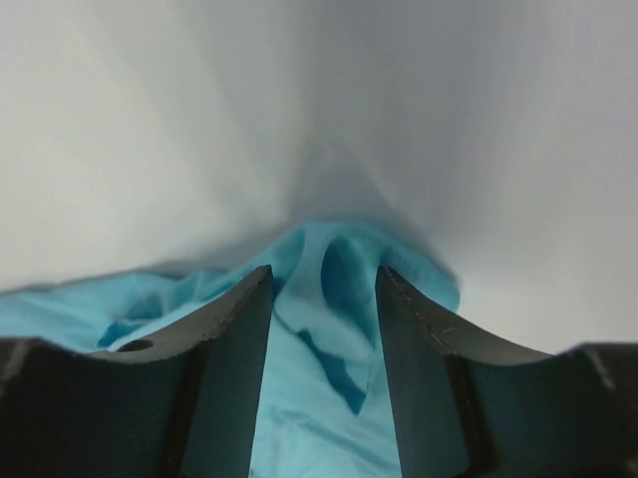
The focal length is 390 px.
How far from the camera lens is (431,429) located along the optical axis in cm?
7.6

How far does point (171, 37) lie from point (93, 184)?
0.101m

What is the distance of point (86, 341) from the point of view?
0.917 feet

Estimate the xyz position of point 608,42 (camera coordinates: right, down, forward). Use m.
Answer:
(0.081, -0.053, 0.111)

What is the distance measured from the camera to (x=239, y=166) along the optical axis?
0.170 meters

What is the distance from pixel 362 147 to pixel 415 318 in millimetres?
77

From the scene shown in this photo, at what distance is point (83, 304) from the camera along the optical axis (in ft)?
0.861

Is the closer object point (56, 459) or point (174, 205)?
point (56, 459)

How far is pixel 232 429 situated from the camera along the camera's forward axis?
0.094 m

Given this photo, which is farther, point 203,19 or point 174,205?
point 174,205

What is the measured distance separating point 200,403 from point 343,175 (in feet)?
0.346

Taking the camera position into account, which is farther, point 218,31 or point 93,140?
point 93,140

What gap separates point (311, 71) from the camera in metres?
0.140

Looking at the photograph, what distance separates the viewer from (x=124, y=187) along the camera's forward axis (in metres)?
0.202

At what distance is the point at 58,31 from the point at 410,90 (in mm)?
150

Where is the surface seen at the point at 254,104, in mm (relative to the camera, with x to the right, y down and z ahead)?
(-25, -49, 153)

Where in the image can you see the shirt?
(308, 418)

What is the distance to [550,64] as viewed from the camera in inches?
4.61
